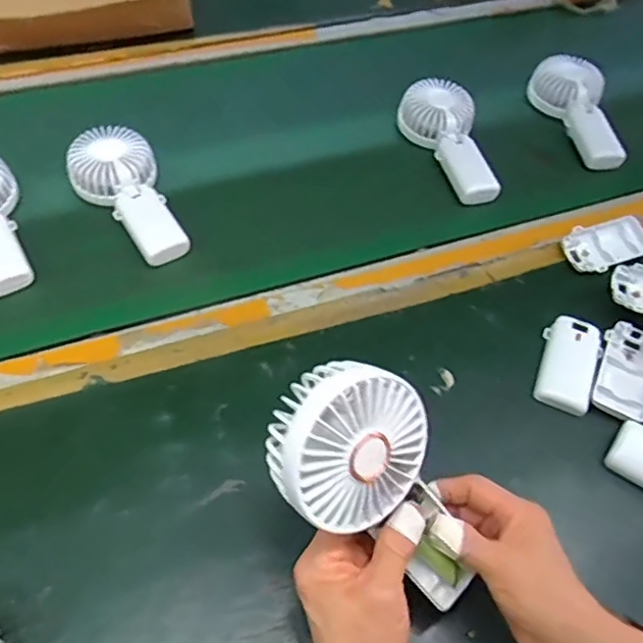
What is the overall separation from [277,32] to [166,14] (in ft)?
0.520

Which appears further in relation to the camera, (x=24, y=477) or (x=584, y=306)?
(x=584, y=306)

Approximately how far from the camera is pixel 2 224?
1.925 ft

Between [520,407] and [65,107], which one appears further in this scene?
[65,107]

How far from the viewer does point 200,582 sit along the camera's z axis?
43.5cm

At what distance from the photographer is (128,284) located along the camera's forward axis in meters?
0.577

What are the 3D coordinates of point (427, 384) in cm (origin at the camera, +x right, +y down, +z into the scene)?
(9.2, 5.5, 53.6)

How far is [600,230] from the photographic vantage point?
0.638 meters

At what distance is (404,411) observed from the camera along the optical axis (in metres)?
0.338

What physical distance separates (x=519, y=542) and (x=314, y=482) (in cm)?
14.8

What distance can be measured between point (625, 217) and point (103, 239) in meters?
0.545

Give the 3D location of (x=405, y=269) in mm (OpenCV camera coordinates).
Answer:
(83, -52, 606)

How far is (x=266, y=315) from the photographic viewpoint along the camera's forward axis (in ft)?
1.835

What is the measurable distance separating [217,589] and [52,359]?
0.236m

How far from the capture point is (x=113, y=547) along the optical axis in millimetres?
440

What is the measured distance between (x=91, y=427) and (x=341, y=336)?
0.220 meters

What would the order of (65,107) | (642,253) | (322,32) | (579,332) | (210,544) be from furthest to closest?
(322,32) → (65,107) → (642,253) → (579,332) → (210,544)

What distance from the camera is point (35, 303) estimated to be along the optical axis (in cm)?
57.6

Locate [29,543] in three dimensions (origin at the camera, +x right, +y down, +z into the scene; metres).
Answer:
(-0.202, 0.153, 0.430)

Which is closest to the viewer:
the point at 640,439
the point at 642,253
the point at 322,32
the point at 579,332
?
the point at 640,439

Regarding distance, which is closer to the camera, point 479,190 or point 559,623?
point 559,623

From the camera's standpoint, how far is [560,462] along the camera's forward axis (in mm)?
507

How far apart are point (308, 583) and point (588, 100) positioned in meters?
0.696
